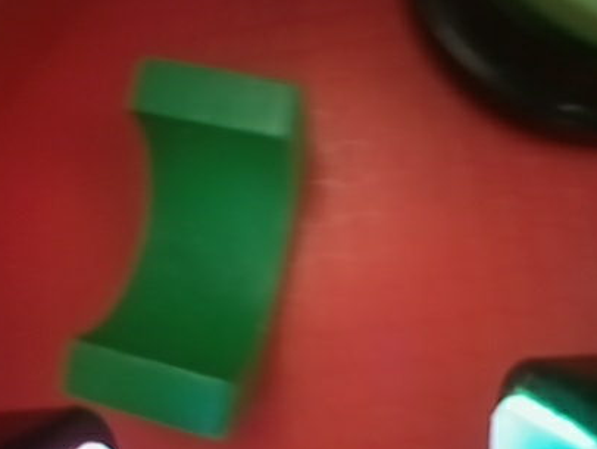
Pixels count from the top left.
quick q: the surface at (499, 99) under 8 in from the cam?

Yes.

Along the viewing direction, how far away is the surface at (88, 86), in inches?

5.0 in.

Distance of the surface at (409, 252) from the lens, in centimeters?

11.3 cm.

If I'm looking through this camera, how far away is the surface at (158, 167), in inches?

4.1 in.

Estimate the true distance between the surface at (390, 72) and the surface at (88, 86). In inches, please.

3.0 in.

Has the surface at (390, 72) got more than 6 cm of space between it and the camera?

Yes.

